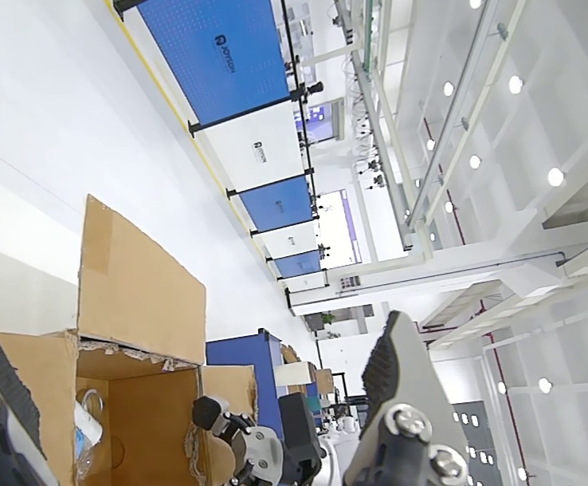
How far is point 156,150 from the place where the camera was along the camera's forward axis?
9.312 ft

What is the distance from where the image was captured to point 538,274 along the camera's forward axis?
20.790 ft

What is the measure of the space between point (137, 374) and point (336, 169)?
6907 millimetres

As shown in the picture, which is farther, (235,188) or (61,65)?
(235,188)

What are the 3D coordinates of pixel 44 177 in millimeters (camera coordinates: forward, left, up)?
(1474, 1044, 299)

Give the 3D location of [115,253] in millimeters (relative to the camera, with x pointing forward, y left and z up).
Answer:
(327, 161, -7)

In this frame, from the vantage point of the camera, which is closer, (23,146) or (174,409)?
(174,409)

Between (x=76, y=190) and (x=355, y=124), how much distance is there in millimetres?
6068

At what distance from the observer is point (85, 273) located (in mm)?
281

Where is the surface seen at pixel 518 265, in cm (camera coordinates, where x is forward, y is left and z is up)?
(642.5, -324.8, -35.6)

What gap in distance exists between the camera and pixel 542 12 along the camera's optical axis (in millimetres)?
5188

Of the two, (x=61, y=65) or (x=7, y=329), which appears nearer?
(x=7, y=329)

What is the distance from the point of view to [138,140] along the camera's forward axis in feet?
8.369

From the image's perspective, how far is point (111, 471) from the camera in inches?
18.94

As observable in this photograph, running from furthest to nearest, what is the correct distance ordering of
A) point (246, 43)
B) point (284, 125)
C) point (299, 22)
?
point (299, 22)
point (284, 125)
point (246, 43)

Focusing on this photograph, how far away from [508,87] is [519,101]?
0.815ft

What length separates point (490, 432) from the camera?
770.1 cm

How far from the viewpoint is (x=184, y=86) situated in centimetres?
342.3

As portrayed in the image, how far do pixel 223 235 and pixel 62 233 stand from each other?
3.819 m

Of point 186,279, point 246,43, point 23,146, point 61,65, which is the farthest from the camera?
point 246,43

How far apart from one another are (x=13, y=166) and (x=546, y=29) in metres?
5.905

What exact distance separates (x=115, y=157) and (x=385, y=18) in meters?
6.253

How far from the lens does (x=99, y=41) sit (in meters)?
2.295
